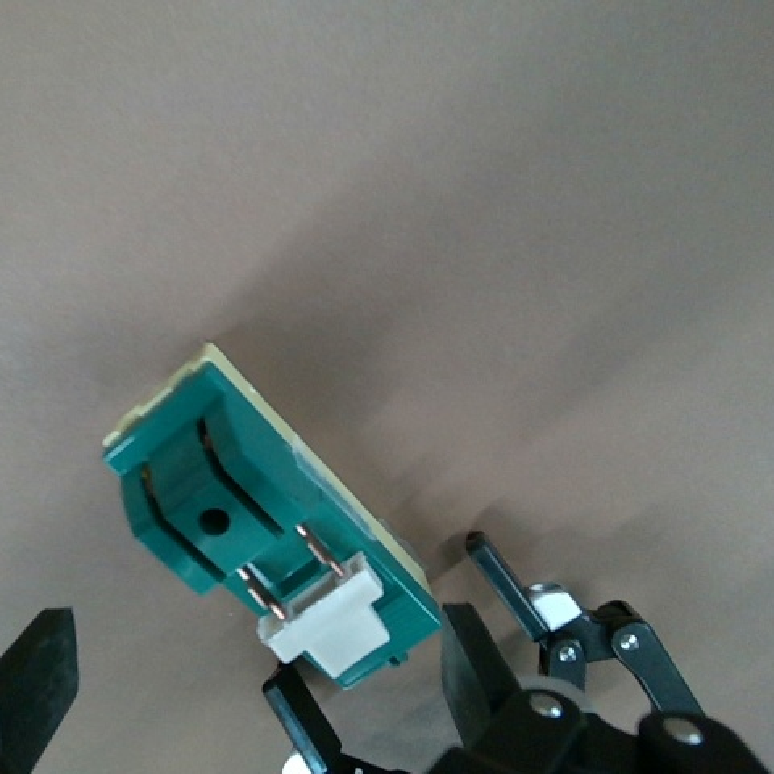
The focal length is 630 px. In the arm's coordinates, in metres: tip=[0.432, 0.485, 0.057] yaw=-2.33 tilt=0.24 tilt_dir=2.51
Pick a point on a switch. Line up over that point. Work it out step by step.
Switch: pixel (241, 508)
Spot straight below the gripper: (260, 564)
Offset right in the picture ≈ -0.004 m
Offset up in the picture ≈ 0.026 m
Picture right, in the arm's axes = (cos(yaw), sin(yaw)) = (cos(-2.33), sin(-2.33)) = (-0.688, -0.725)
Picture up, in the arm's axes = (-sin(yaw), cos(yaw)) = (0.725, -0.688)
Move = offset right × picture right + offset up × picture up = -0.004 × (-0.688, -0.725) + 0.026 × (0.725, -0.688) = (0.022, -0.015) m
New position = tip + move = (0.432, 0.485) + (0.022, -0.015) = (0.454, 0.470) m
Length of the move = √(0.022² + (-0.015)²) = 0.027 m
Lined up to begin with (within 0.02 m)? 0.027 ≥ 0.02, so no
